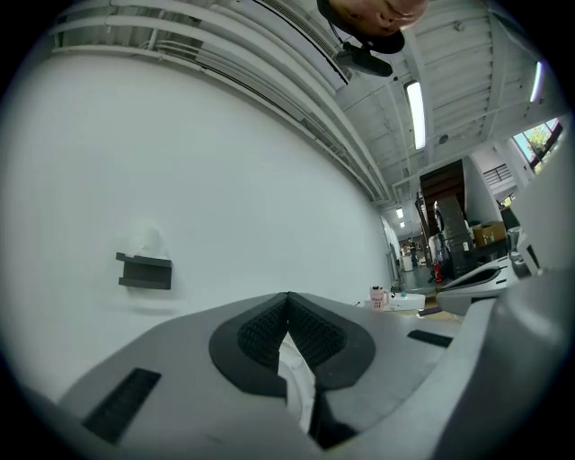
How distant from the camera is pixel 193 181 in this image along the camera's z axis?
0.52 metres

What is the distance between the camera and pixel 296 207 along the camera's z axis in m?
0.95

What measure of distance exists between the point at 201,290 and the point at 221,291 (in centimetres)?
7.8

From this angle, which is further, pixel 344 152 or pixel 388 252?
pixel 388 252

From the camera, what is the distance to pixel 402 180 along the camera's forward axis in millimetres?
2431

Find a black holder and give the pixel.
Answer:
(145, 269)

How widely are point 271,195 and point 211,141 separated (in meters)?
0.47

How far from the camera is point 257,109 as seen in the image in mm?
1026

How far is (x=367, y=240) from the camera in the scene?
1974 millimetres

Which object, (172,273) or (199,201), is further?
(199,201)

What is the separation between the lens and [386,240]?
3.29 m

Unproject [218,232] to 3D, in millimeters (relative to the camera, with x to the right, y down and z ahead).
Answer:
(-286, 15, 548)

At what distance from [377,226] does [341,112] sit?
2636mm

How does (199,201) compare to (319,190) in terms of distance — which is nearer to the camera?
(199,201)

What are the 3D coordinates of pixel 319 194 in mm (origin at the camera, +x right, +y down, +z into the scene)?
(324, -329, 1254)

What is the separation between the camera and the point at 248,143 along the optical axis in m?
0.82

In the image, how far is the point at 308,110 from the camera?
116.7 centimetres

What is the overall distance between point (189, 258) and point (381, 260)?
299.1 cm
